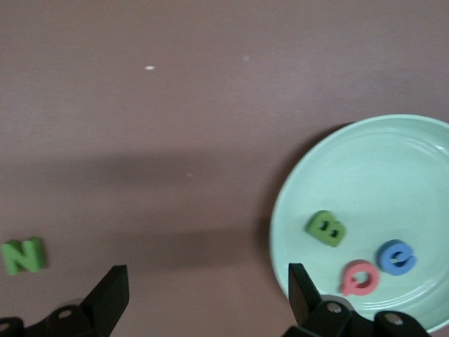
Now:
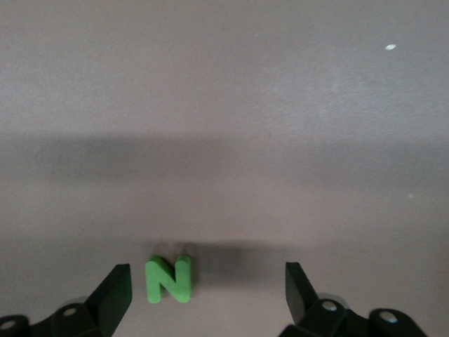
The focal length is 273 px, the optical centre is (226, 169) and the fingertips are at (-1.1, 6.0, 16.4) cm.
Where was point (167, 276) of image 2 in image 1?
[19, 253]
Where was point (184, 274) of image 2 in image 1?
[31, 250]
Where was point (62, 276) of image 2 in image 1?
out of view
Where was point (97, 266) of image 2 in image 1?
out of view
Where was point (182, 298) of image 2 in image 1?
[33, 268]
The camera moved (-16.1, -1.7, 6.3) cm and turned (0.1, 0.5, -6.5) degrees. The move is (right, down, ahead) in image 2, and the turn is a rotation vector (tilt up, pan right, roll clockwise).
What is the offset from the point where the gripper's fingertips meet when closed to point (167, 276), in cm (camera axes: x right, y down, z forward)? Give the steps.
In image 1: (19, 253)
Lens distortion: small
Without the rotation = (19, 253) rotated by (-0.1, -0.5, 6.5) degrees = (7, 230)
Parallax in x = 7 - 167 = -160 px
Pixels from centre = 7 - 226 = -219 px
Depth = (focal length × move right - pixels from centre × move ahead) / parallax = (273 × (-16.1) - (-219) × 6.3) / (-160) = (-4395.3 - (-1379.7)) / (-160) = -3015.6 / (-160) = 18.8 cm
Right of the camera = (x - centre x) × depth / focal length = (167 - 226) × 18.8 / 273 = -4.1 cm
Down from the camera = (y - centre y) × depth / focal length = (276 - 169) × 18.8 / 273 = 7.4 cm
From the fingertips = (right, down, depth) - fingertips = (-4.1, 7.4, 18.8) - (-1.1, 6.0, 16.4) = (-3.0, 1.4, 2.4) cm
Is that point where the fingertips would close? no
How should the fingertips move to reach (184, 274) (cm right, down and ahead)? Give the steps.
In image 1: (31, 250)
Lens distortion: small
Without the rotation = (31, 250) rotated by (-0.1, -0.5, 6.5) degrees = (19, 228)
Parallax in x = 19 - 184 = -165 px
Pixels from centre = 19 - 226 = -207 px
Depth = (focal length × move right - pixels from centre × move ahead) / parallax = (273 × (-16.1) - (-207) × 6.3) / (-165) = (-4395.3 - (-1304.1)) / (-165) = -3091.2 / (-165) = 18.7 cm
Right of the camera = (x - centre x) × depth / focal length = (184 - 226) × 18.7 / 273 = -2.9 cm
Down from the camera = (y - centre y) × depth / focal length = (274 - 169) × 18.7 / 273 = 7.2 cm
From the fingertips = (right, down, depth) - fingertips = (-2.9, 7.2, 18.7) - (-1.1, 6.0, 16.4) = (-1.8, 1.2, 2.3) cm
Is that point where the fingertips would close? no
